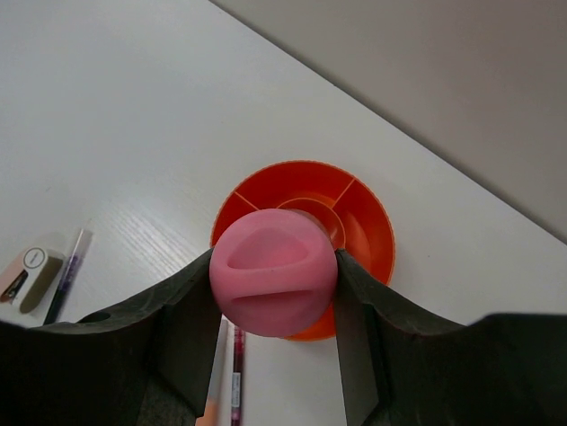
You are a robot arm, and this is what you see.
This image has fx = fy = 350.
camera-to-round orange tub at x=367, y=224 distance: 323mm
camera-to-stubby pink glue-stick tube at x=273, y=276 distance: 112mm
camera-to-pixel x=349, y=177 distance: 295mm
